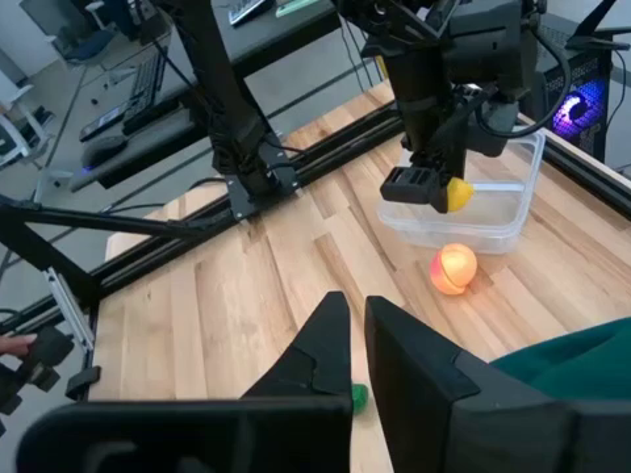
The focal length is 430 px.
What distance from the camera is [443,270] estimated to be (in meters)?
0.472

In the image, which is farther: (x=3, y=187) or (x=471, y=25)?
(x=3, y=187)

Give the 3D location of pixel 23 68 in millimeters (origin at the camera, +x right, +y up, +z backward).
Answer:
(-3265, 1871, -4650)

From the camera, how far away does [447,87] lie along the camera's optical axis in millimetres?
417

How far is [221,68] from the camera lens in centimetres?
56.4

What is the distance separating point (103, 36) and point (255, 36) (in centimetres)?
489.0

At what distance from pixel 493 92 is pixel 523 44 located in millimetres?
66

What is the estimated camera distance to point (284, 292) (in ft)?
1.961

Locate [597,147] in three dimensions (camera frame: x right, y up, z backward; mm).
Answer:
(757, 238, -1149)

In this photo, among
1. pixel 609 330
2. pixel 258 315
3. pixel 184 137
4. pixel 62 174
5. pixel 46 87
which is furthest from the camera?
pixel 46 87

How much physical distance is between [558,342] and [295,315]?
302 mm

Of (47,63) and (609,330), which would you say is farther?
(47,63)

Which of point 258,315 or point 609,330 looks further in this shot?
point 258,315

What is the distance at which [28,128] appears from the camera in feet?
11.267

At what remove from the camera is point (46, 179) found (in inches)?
122.84

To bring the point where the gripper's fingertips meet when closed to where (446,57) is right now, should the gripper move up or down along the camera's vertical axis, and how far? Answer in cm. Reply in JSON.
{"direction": "up", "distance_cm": 17.8}

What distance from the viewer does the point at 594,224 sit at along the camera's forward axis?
0.479 meters

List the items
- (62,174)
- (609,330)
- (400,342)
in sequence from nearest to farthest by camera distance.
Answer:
(400,342) < (609,330) < (62,174)

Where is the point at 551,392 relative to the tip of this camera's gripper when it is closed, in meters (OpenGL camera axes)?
(0.185, -0.108, -0.239)

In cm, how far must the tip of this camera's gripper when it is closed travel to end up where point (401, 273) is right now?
44.3

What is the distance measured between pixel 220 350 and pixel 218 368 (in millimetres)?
27

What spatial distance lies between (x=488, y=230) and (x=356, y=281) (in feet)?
0.590

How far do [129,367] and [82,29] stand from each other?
5.463m

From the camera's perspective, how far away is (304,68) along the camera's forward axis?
3047mm

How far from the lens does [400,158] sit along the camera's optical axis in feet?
2.261

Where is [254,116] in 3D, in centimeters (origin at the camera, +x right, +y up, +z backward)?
(-9.4, 18.4, -65.2)

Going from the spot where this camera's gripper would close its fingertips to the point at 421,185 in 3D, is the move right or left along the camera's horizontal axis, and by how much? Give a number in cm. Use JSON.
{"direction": "right", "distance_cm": 9.7}
